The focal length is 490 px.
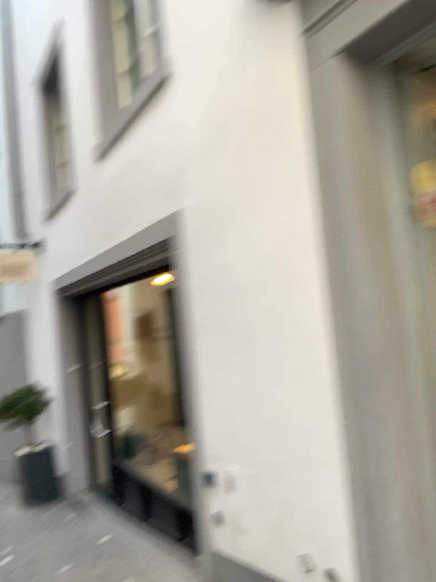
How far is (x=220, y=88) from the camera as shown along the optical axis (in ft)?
7.70

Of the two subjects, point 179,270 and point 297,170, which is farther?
point 179,270

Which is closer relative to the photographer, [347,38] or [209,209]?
[347,38]

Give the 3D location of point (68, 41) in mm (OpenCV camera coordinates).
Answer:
(-1336, -2184, 4375)

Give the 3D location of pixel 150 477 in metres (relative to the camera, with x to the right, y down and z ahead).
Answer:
(-0.61, 1.76, 4.46)

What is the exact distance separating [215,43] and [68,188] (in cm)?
281

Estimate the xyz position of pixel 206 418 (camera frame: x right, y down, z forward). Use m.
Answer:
(-0.06, 0.72, 2.65)

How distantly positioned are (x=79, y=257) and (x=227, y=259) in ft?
8.23

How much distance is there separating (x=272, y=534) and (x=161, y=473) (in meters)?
2.44

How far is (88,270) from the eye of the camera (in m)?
4.39

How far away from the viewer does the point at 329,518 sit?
188 cm

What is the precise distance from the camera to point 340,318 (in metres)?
1.81

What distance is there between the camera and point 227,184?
2.35 metres

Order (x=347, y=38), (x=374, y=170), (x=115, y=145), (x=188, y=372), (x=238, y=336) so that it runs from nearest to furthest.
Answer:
(x=347, y=38), (x=374, y=170), (x=238, y=336), (x=188, y=372), (x=115, y=145)

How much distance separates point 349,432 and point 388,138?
1.14 metres

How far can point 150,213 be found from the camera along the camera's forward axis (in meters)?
3.11

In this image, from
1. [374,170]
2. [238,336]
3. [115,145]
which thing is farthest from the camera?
[115,145]

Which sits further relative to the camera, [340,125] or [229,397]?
[229,397]

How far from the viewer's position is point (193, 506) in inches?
112

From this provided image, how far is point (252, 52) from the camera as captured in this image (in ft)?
6.98

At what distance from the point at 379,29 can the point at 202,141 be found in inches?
42.7

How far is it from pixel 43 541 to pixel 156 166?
3636 millimetres

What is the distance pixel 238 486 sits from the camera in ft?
7.93
